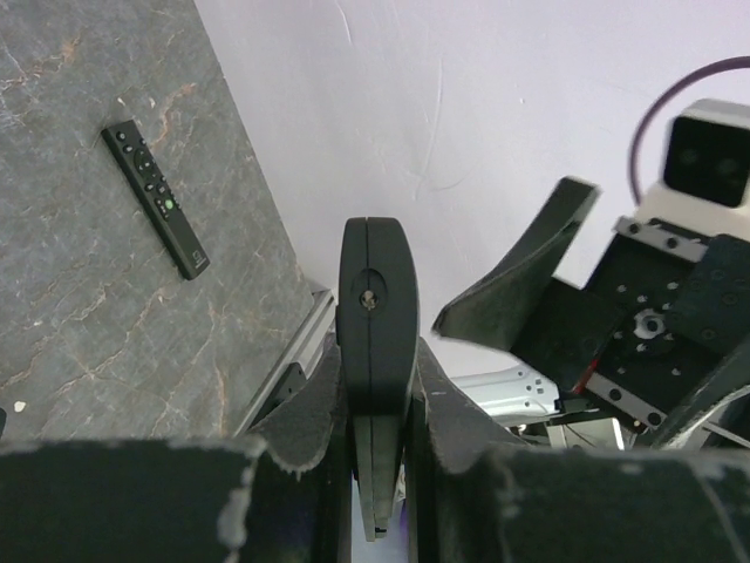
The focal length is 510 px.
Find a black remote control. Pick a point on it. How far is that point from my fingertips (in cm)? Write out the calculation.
Where the fingertips would meet: at (381, 348), depth ≈ 14.9 cm
Black remote control: at (123, 140), depth ≈ 43.9 cm
Forward = object depth - fingertip depth = 43.9 - 14.9 = 29.0 cm
Right of the fingertips ≈ -23.0 cm
Down from the fingertips ≈ -14.3 cm
Distance = √(forward² + right² + down²) = √(29.0² + (-23.0)² + (-14.3)²) = 39.7 cm
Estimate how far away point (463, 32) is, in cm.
66.8
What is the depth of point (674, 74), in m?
0.647
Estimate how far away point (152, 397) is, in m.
0.416
